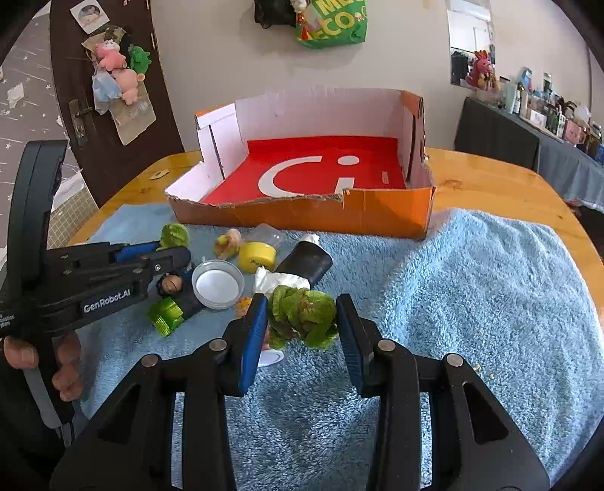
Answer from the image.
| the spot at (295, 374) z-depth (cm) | 12.3 |
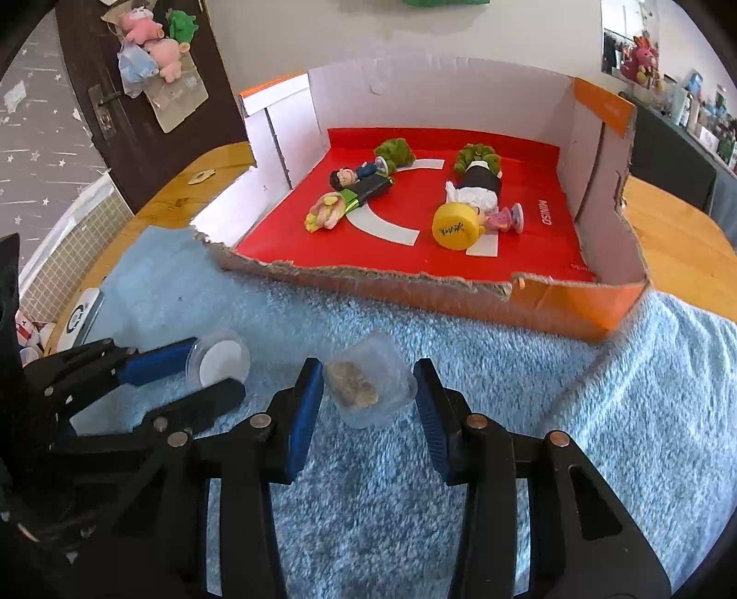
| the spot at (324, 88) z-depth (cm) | 24.6 |
